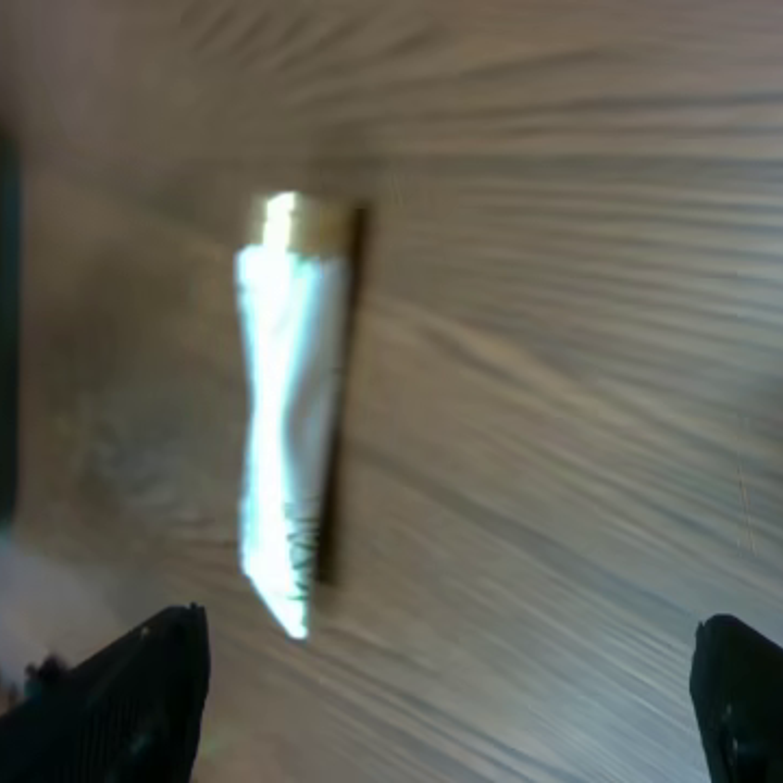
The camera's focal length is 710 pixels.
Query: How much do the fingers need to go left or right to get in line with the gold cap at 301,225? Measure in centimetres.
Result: left 6.8 cm
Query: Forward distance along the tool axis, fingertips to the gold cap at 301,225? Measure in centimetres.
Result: 23.7 cm
